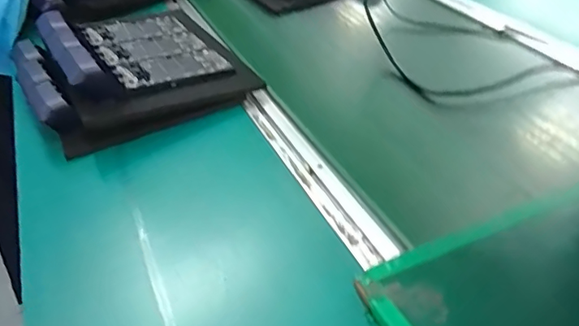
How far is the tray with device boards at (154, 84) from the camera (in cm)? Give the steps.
Edges: (34, 116), (229, 50)
True span ≈ 30.0 cm
Span in the image = √((229 − 34)² + (116 − 50)²) = 206 px
Focal length ≈ 530 px
Depth = focal length × true span ÷ span in the image = 530 × 30.0 ÷ 206 = 77.2 cm
